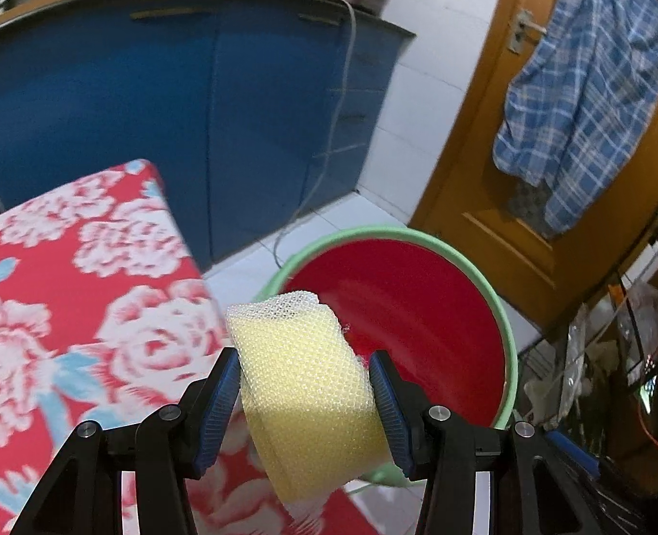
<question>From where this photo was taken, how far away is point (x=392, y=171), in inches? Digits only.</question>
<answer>47.8</answer>
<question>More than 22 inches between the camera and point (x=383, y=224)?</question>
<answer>Yes.</answer>
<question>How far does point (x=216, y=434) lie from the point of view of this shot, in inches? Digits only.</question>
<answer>3.0</answer>
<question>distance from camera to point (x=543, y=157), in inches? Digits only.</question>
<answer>26.5</answer>
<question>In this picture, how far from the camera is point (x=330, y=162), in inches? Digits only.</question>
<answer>40.9</answer>
